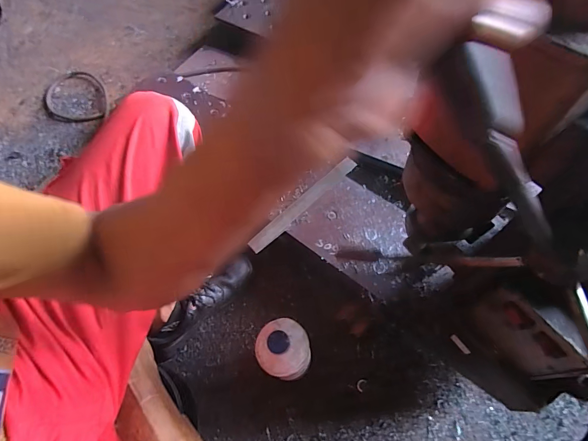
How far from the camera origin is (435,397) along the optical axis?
0.701 meters

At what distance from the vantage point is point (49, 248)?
0.229 m

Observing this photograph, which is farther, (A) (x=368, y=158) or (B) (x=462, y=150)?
(A) (x=368, y=158)

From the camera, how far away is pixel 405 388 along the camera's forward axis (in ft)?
2.323

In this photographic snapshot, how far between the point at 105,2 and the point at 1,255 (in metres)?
1.619

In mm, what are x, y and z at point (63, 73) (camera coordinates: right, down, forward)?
(-816, -520, 1227)

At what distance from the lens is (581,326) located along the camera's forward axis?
0.492m

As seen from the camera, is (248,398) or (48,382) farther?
(248,398)

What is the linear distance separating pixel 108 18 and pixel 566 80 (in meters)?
1.593

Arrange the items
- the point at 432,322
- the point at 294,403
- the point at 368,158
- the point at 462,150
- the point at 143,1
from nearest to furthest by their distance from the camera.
the point at 462,150 → the point at 432,322 → the point at 294,403 → the point at 368,158 → the point at 143,1

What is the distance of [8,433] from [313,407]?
1.712ft

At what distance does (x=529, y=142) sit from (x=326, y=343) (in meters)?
0.609

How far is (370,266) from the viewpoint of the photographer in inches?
27.52

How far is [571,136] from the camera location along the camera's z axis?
0.863 ft

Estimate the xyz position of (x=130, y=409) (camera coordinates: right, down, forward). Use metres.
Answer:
(-0.240, 0.279, 0.508)

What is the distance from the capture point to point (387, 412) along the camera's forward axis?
27.36 inches

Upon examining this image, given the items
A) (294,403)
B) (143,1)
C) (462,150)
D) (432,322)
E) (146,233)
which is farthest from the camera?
(143,1)

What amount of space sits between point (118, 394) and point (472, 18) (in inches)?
22.90

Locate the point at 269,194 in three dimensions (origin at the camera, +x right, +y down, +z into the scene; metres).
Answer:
(-0.011, -0.012, 0.157)

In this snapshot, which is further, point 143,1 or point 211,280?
point 143,1

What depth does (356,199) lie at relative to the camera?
2.552ft

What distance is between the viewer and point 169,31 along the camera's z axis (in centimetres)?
128.8

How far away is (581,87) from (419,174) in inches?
8.09
